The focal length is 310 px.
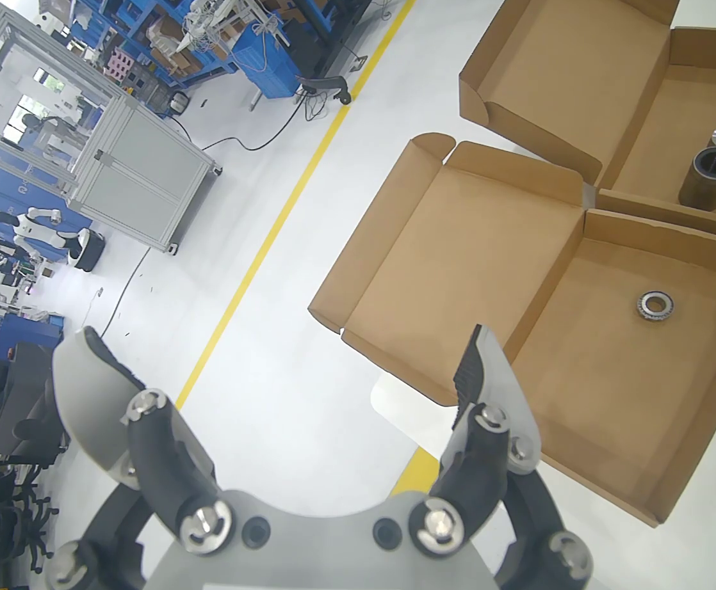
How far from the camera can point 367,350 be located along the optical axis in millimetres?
429

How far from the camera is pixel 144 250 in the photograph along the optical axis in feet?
9.528

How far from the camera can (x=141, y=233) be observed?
88.99 inches

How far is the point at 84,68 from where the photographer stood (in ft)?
5.865

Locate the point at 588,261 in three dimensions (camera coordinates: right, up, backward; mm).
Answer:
(325, 47, -459)

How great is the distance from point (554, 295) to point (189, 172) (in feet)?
9.192

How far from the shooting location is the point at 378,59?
2021 millimetres

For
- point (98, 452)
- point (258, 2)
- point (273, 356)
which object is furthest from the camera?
point (258, 2)

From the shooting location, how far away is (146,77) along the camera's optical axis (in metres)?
3.548

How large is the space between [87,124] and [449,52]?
240.5cm

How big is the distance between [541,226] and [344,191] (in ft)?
4.628

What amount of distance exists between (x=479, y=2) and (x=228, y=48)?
1655mm

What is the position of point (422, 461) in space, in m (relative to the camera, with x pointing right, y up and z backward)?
(0.218, -0.560, -1.015)

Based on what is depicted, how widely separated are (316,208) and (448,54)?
106.0 cm

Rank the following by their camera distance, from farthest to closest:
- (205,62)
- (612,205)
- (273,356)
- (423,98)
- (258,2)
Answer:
(205,62)
(258,2)
(423,98)
(273,356)
(612,205)

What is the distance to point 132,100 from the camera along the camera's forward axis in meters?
1.973

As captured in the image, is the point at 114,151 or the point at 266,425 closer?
the point at 266,425

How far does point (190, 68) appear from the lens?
348.5 cm

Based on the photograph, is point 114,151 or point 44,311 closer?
point 114,151

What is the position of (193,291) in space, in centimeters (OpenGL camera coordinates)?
(-123.1, 3.2, -216.9)

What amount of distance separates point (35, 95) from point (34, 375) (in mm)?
2091

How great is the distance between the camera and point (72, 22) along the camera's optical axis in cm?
270.9

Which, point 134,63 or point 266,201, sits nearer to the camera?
point 266,201
